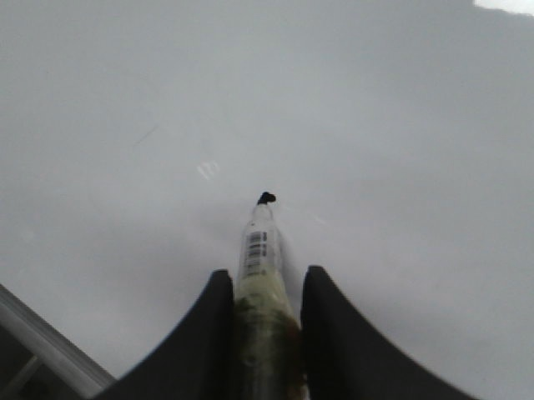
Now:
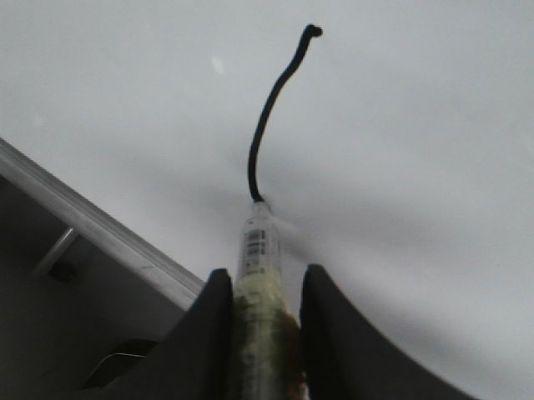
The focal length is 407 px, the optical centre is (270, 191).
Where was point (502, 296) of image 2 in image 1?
out of view
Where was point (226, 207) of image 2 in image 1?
hidden
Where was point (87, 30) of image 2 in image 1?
[82, 191]
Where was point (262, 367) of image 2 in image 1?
moved
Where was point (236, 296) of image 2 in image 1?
on the gripper
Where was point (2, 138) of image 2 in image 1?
out of view
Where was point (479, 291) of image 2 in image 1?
out of view
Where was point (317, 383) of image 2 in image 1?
on the gripper
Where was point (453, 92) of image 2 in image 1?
[382, 258]
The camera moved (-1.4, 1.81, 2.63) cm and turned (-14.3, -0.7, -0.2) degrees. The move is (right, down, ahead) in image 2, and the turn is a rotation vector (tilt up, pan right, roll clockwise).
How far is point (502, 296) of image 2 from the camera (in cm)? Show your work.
In image 1: out of view, so can't triangulate
Estimated depth ≈ 14.4 cm
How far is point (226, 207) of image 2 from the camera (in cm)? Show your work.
In image 1: hidden, so can't triangulate
Estimated depth ≈ 18.1 cm
